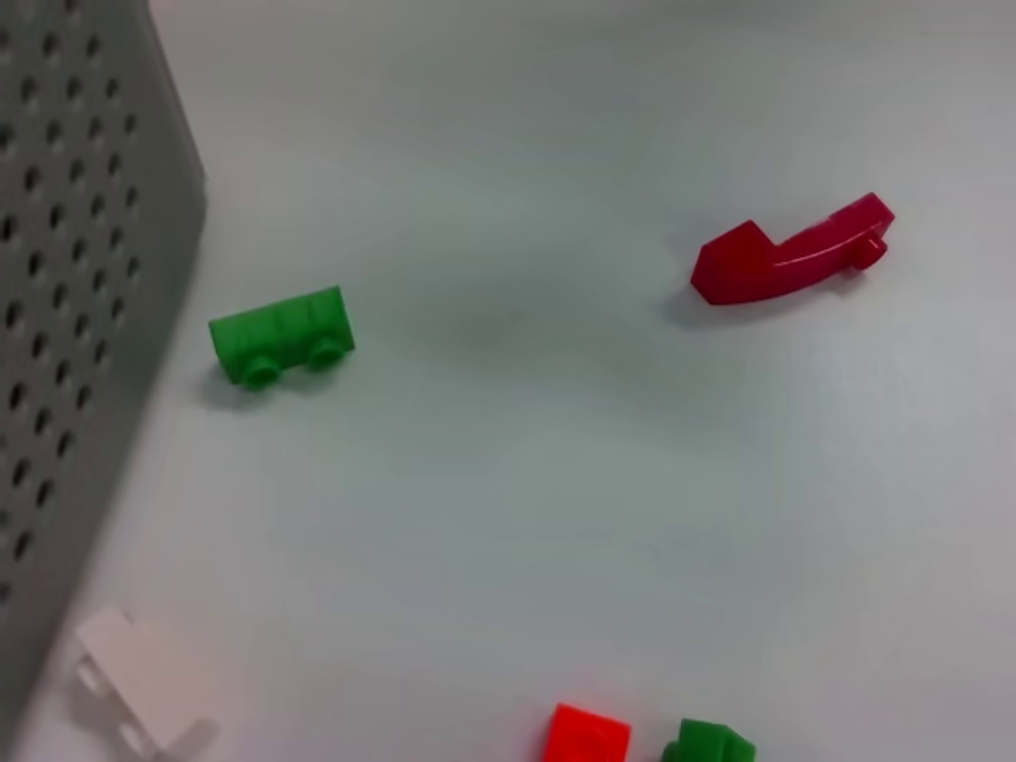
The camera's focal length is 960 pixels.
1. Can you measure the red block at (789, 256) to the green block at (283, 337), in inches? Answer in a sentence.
From the red block at (789, 256) to the green block at (283, 337) it is 4.8 inches.
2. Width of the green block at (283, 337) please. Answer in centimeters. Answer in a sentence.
A gripper closing on the green block at (283, 337) needs an opening of about 1.7 centimeters.
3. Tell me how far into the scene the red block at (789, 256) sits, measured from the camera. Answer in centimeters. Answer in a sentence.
The camera is separated from the red block at (789, 256) by 23.6 centimeters.
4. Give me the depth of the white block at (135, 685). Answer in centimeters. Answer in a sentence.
The white block at (135, 685) lies at roughly 19.1 centimeters from the camera.
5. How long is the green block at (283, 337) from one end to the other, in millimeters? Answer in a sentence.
In the real world, the longest dimension of the green block at (283, 337) is about 31 millimeters.
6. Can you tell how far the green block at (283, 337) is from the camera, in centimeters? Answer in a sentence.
In camera coordinates, the green block at (283, 337) has a depth of 22.5 centimeters.
